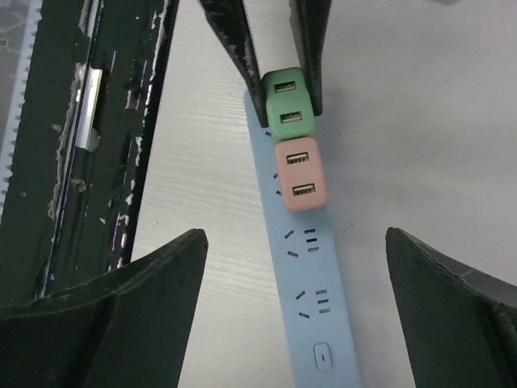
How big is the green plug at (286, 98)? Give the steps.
Actual size ≈ 4.0 cm
Edge pixels: (281, 69), (294, 137)
Size in the image = √((294 - 281)² + (137 - 69)²) = 69 px
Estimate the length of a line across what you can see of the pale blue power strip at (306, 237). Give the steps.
Actual size ≈ 4.4 cm
Edge pixels: (269, 245), (332, 233)
Size in the image = √((332 - 269)² + (245 - 233)²) = 64 px
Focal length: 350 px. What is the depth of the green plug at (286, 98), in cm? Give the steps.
Depth = focal length · actual size / size in the image = 350 · 4.0 / 69 = 20.3 cm
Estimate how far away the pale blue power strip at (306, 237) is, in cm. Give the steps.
Depth = focal length · actual size / size in the image = 350 · 4.4 / 64 = 24.1 cm
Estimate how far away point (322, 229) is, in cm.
23.4
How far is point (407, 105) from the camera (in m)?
0.269
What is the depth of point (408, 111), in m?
0.268
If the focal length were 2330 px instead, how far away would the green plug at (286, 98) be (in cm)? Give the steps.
Depth = focal length · actual size / size in the image = 2330 · 4.0 / 69 = 135.1 cm
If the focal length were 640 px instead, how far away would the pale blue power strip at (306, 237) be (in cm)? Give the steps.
Depth = focal length · actual size / size in the image = 640 · 4.4 / 64 = 44.0 cm
